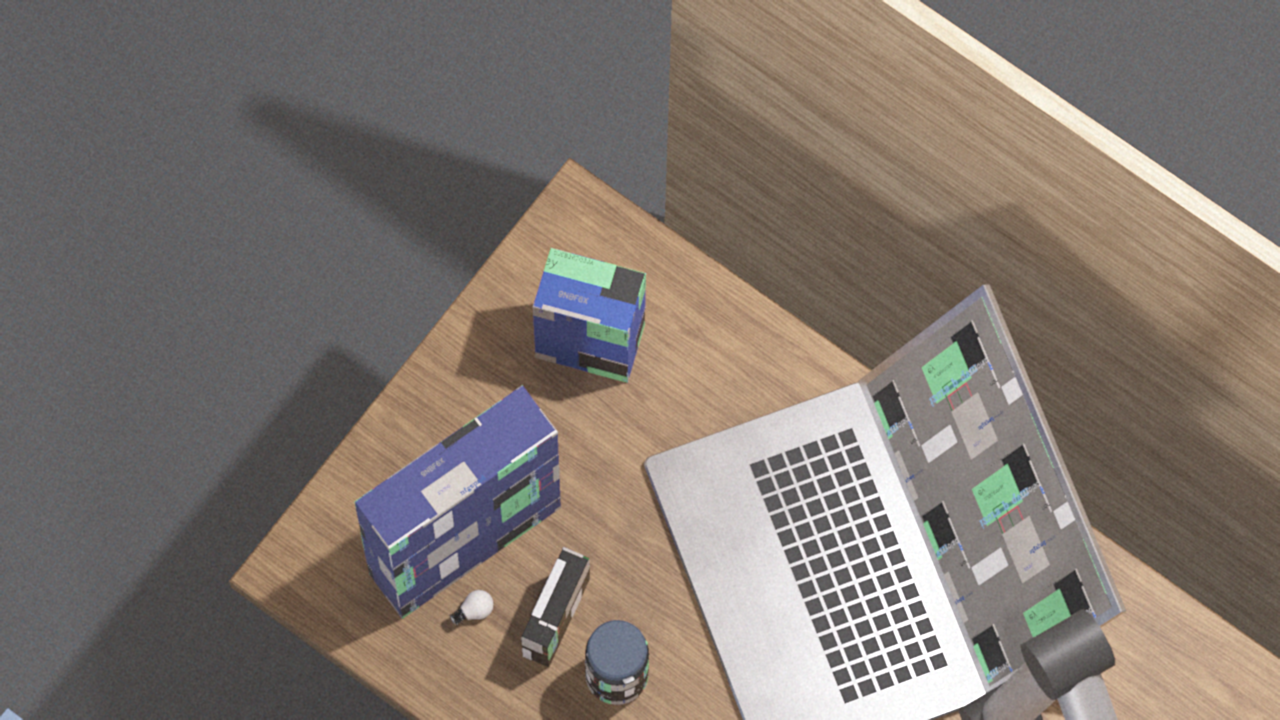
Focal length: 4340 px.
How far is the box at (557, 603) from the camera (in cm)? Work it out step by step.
True size ≈ 11.6 cm
Edges: (532, 659), (580, 554)
Size in pixels = √((580 − 532)² + (659 − 554)²) = 115 px
Distance from the camera = focal length × true size ÷ size in pixels = 4340 × 11.6 ÷ 115 = 437.8 cm
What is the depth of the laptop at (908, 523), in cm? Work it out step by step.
True size ≈ 40.2 cm
Edges: (701, 611), (1062, 459)
Size in pixels = √((1062 − 701)² + (611 − 459)²) = 392 px
Distance from the camera = focal length × true size ÷ size in pixels = 4340 × 40.2 ÷ 392 = 445.1 cm
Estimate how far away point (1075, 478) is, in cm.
491.8
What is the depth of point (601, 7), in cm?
524.8
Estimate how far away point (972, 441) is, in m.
4.260
